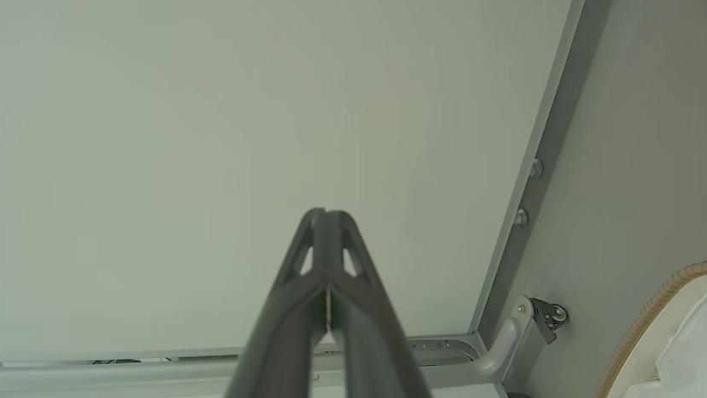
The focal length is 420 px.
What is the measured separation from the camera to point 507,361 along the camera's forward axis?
809mm

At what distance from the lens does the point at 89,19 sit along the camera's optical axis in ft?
1.639

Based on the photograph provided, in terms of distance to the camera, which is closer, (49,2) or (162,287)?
(49,2)

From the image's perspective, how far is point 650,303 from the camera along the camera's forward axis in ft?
1.358

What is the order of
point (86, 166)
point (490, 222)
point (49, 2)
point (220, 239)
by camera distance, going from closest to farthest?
1. point (49, 2)
2. point (86, 166)
3. point (220, 239)
4. point (490, 222)

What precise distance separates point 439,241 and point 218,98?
47.8 cm

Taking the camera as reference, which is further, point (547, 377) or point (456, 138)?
point (547, 377)

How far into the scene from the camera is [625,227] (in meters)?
0.629

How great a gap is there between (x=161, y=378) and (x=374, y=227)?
0.481 m

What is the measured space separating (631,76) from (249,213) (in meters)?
0.608

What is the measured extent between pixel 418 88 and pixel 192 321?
60.3 centimetres

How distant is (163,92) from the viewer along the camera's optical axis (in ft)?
1.876

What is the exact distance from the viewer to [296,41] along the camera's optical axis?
57.5 cm

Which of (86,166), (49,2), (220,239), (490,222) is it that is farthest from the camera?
(490,222)

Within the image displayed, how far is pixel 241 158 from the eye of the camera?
2.136ft

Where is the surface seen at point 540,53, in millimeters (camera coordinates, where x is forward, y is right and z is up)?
(638, 278, 218)

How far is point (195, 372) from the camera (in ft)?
2.490

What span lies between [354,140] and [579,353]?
0.516m

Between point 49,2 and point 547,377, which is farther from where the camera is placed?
point 547,377

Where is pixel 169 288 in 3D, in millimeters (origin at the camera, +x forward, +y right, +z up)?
(745, -340, -168)

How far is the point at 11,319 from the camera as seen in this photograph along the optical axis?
0.725 m

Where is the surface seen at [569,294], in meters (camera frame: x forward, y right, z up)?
(0.748, 0.369, -0.163)

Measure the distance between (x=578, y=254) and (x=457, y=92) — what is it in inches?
13.45
